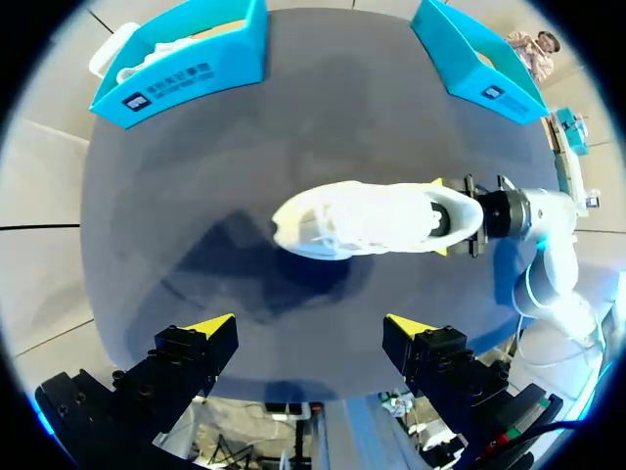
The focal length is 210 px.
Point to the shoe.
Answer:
[367, 218]

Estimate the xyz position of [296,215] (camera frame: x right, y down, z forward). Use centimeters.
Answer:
(-1.8, -2.9, 25.4)

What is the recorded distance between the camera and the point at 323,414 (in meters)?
0.594

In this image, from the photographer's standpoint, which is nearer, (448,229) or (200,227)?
(448,229)

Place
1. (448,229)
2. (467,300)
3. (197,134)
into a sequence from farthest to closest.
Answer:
1. (467,300)
2. (197,134)
3. (448,229)

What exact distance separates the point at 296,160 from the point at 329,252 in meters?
0.157

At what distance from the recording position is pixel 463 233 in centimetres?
22.3

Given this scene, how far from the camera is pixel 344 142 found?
31.0 centimetres

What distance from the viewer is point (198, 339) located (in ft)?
0.229

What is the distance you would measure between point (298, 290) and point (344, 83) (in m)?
0.381

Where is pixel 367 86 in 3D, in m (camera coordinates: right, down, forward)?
(0.106, -0.291, 0.304)

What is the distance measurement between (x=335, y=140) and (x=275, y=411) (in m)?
1.112

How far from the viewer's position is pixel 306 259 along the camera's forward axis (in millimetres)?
317

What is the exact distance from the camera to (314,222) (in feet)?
0.800

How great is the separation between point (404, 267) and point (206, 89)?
491mm

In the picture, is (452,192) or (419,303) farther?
(419,303)

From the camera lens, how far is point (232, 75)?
0.860 feet

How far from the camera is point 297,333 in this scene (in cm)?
32.3
